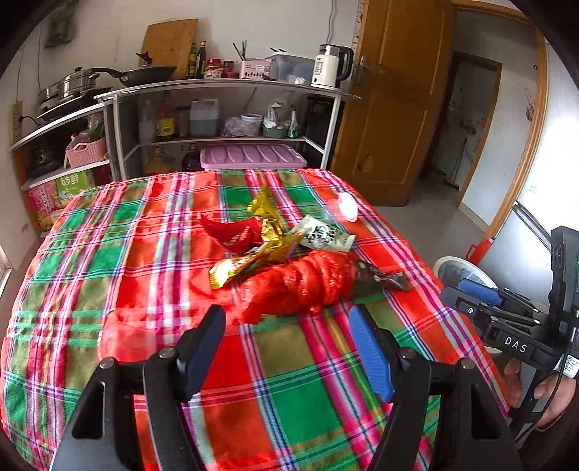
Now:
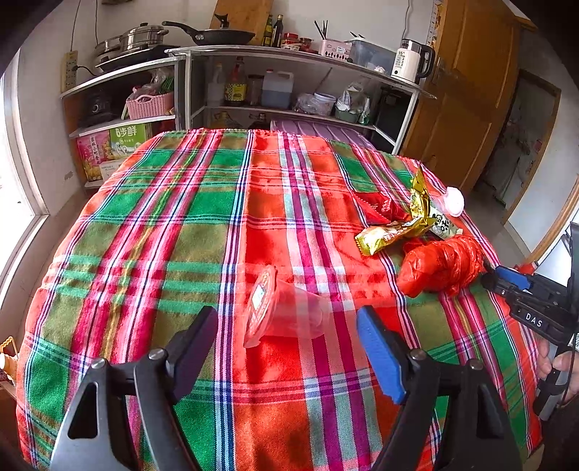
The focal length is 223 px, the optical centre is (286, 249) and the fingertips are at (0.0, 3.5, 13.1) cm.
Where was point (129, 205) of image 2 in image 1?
[54, 267]
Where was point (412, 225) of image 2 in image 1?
[260, 251]
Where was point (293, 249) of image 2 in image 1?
[152, 292]
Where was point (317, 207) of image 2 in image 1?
[183, 248]
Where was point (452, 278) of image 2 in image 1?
[303, 300]
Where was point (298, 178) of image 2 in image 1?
[175, 221]
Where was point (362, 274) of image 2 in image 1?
[206, 307]
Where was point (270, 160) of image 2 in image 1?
[158, 207]
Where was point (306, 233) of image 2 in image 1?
[165, 275]
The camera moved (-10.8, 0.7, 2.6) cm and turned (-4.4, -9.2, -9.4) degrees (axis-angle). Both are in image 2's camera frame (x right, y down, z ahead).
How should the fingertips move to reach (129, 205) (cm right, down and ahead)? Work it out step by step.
In image 1: (54, 267)
Lens distortion: noticeable, but triangulation still works here
Corrected for the turn = (54, 267) rotated by (4.4, 9.2, 9.4) degrees = (119, 218)
Disparity in y = 218 - 205 = 13 px
Pixels from centre = 218 - 249 = -31 px
Depth = (focal length × move down - pixels from centre × move ahead) / disparity = (223 × 0.7 - (-31) × 2.6) / 13 = (156.1 - (-80.6)) / 13 = 236.7 / 13 = 18.2 cm
Right of the camera ≈ -15.9 cm
Down from the camera ≈ -4.4 cm
Offset = (right, down, depth) - fingertips = (-15.9, -4.4, 18.2) - (0.0, 3.5, 13.1) = (-15.9, -7.9, 5.1) cm
Between the fingers? no
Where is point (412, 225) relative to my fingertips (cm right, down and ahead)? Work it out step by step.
In image 1: (260, 251)
Lens distortion: too large to triangulate
Depth ≈ 18.4 cm
Right of the camera ≈ 11.8 cm
Down from the camera ≈ -2.2 cm
Offset = (right, down, depth) - fingertips = (11.8, -2.2, 18.4) - (0.0, 3.5, 13.1) = (11.8, -5.7, 5.3) cm
Between the fingers? no
